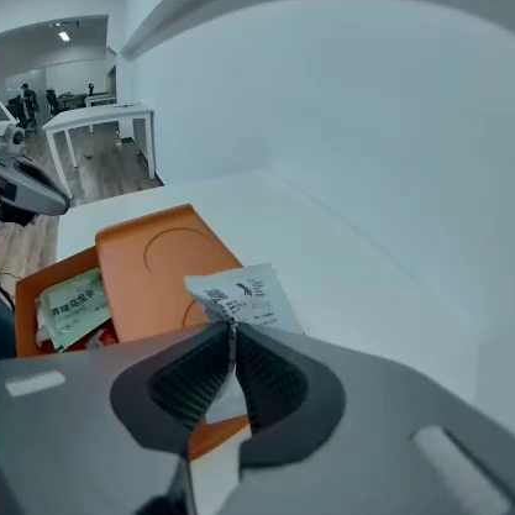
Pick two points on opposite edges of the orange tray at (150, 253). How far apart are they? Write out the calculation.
Physical size: about 14.4 cm
Edge pixels: (103, 287), (233, 254)
Size in the image = sqrt((233 - 103)^2 + (287 - 254)^2) = 134 px
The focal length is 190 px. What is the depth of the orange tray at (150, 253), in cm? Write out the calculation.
Depth = focal length * physical size / size in the image = 190 * 14.4 / 134 = 20.4 cm
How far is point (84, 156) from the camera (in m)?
2.376
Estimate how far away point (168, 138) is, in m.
1.393
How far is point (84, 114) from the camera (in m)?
1.375
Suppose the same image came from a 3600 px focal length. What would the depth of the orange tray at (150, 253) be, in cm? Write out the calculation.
Depth = focal length * physical size / size in the image = 3600 * 14.4 / 134 = 386.9 cm
